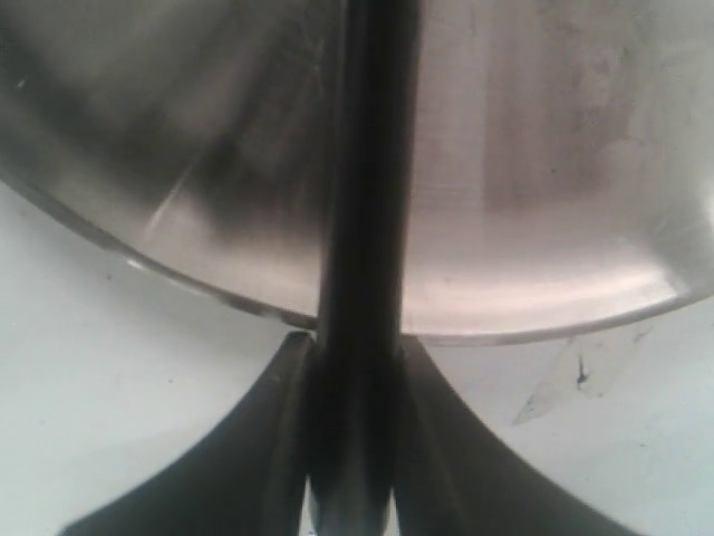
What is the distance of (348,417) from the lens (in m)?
0.095

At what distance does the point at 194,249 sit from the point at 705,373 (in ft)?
0.445

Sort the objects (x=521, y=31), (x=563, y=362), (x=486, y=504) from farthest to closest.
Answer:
1. (x=563, y=362)
2. (x=521, y=31)
3. (x=486, y=504)

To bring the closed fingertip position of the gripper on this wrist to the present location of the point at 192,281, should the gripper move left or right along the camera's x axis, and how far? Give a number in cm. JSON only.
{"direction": "left", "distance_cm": 3.6}

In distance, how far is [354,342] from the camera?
0.109m

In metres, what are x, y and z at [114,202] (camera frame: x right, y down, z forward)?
(-0.050, -0.008, 0.115)

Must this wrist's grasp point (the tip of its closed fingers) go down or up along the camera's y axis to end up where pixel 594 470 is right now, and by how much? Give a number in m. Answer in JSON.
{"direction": "down", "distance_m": 0.033}

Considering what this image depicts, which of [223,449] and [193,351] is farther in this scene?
[193,351]

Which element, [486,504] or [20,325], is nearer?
[486,504]

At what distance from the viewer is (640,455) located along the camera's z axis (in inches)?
6.16

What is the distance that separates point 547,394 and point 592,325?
0.023 meters

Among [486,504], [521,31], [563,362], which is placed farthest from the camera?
[563,362]

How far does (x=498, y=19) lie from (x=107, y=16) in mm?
75

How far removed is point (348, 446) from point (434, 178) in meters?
0.059

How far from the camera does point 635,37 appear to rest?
4.43 inches

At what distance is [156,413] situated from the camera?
136 millimetres

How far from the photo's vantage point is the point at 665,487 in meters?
0.162

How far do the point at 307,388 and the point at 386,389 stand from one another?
0.54 inches

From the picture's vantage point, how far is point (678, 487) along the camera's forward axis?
16.2 cm

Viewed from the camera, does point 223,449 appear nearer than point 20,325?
Yes

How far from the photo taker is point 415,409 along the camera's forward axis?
8.5 cm

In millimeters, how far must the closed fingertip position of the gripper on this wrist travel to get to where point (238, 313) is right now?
32

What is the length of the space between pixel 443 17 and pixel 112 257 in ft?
0.281

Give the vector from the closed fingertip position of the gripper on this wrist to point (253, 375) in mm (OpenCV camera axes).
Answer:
(-24, 1, 15)

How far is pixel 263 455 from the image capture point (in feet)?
0.240

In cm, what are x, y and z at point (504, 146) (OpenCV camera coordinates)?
(3.2, -2.1, 11.9)

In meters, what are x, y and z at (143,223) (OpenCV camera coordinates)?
(-0.045, -0.004, 0.117)
